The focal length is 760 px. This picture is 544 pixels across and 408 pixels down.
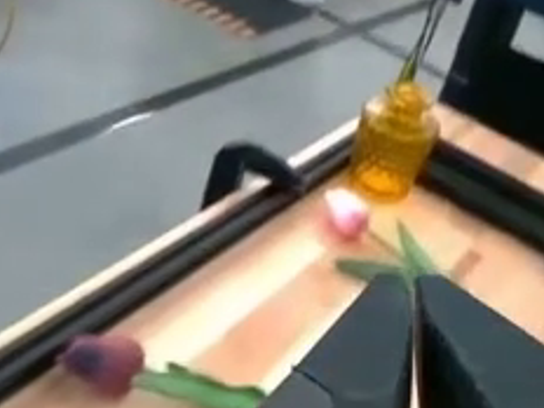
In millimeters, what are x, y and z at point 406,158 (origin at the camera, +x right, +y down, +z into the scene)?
(123, -41, 679)

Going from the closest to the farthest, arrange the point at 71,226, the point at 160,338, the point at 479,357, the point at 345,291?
the point at 479,357
the point at 160,338
the point at 345,291
the point at 71,226

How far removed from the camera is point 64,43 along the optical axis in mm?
2522

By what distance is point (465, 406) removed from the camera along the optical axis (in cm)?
7.6

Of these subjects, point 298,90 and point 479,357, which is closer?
point 479,357

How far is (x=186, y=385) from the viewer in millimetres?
451

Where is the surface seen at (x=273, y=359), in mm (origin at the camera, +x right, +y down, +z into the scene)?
(2, 103, 509)

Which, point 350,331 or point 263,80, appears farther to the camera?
point 263,80

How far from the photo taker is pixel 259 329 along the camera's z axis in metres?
0.528

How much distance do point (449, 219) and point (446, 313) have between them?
617 millimetres

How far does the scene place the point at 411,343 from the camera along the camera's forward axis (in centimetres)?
8.2

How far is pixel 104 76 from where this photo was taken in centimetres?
241.2

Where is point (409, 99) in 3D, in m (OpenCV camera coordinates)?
(0.124, -0.094, 0.672)

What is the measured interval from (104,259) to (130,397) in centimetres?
133.9

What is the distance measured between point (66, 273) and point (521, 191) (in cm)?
122.1

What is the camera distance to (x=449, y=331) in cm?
8.5

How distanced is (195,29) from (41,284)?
1.419 m

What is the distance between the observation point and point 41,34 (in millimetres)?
2543

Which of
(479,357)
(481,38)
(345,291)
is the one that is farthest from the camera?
(481,38)

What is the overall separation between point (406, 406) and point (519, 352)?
16mm

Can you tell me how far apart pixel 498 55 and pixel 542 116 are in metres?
0.156

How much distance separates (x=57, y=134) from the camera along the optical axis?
2.119 m

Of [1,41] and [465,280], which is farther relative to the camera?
[1,41]
